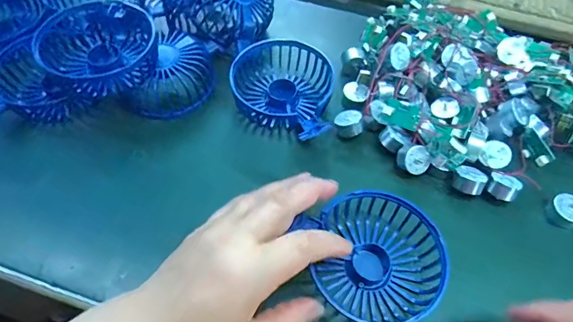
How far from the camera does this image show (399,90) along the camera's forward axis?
13.31 inches

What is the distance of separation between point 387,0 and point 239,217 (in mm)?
309

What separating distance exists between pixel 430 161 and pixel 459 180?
0.027m

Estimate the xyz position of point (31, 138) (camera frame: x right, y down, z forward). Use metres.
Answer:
(-0.225, -0.020, 0.340)

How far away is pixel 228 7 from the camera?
361 millimetres

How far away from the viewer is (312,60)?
1.187 ft

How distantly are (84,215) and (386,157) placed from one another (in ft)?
1.005

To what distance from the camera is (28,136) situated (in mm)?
337

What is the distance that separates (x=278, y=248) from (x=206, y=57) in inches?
8.42

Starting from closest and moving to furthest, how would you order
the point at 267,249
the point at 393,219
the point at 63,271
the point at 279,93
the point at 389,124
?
the point at 267,249, the point at 393,219, the point at 389,124, the point at 279,93, the point at 63,271

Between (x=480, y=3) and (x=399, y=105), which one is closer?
(x=399, y=105)

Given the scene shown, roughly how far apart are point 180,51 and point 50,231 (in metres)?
0.228

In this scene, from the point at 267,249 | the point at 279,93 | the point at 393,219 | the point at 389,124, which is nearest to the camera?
the point at 267,249

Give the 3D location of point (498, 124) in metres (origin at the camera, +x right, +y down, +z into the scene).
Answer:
(0.178, -0.031, 0.324)

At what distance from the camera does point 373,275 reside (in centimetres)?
27.1

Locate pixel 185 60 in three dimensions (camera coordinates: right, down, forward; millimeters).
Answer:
(-90, -90, 343)

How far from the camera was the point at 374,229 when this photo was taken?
0.289 m

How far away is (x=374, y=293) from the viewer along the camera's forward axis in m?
0.264

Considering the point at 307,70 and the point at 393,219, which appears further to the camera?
the point at 307,70

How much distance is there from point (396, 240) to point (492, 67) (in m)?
0.192

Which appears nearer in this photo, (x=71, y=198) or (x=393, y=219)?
(x=393, y=219)

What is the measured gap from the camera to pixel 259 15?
37.7 cm

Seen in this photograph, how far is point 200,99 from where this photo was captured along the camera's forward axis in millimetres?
353
